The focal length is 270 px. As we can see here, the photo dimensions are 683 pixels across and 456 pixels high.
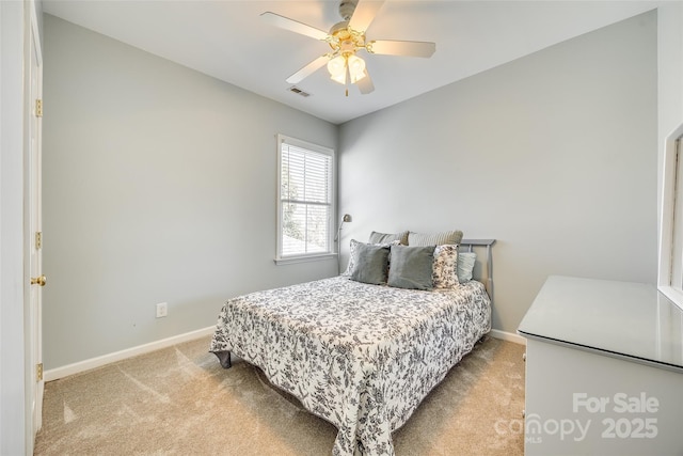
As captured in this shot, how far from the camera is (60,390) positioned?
1.89 m

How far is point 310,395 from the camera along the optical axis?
1.51 meters

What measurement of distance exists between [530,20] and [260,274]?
3.44 meters

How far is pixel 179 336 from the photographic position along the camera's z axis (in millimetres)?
2654

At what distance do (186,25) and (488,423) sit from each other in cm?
345

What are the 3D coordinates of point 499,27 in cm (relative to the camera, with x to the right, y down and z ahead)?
(124, -157, 215)

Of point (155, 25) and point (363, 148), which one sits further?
point (363, 148)

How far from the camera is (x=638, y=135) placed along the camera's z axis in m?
2.07

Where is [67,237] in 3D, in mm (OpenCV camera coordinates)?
(-2091, 73, 2098)

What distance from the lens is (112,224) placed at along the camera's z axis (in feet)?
7.51

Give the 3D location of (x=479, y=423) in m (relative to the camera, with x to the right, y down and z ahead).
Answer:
(0.80, 1.13, 1.58)

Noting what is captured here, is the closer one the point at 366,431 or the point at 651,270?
the point at 366,431

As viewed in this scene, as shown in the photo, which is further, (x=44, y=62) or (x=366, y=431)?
(x=44, y=62)

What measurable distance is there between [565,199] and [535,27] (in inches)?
55.3

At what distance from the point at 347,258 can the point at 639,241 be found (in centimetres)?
300

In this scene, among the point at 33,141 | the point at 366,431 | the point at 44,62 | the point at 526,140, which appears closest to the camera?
the point at 366,431

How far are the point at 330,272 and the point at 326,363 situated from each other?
2744 mm

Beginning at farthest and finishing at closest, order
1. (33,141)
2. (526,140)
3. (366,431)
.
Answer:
(526,140) → (33,141) → (366,431)

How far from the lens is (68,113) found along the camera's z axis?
2.09 m

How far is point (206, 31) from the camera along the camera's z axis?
7.27 feet

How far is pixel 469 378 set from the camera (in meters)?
2.04

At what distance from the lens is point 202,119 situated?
2.79 m

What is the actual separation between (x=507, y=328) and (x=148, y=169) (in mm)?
3692
